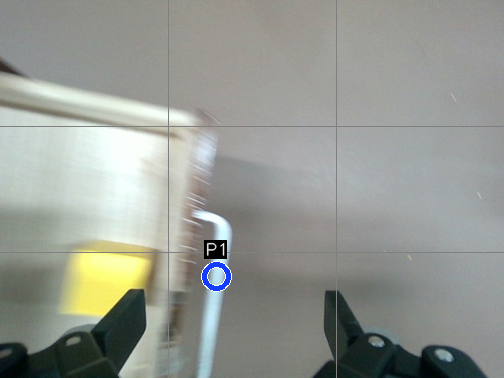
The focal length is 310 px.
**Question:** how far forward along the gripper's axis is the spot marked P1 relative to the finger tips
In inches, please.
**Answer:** 9.7 in

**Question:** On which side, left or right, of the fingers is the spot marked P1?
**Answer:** left

